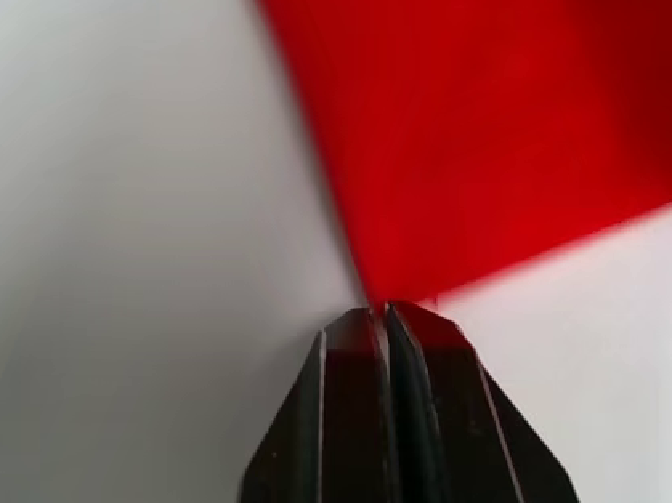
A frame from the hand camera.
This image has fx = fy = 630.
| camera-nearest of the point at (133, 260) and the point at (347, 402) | point at (347, 402) |
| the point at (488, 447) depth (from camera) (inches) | 2.5 |
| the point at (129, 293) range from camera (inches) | 4.0 |
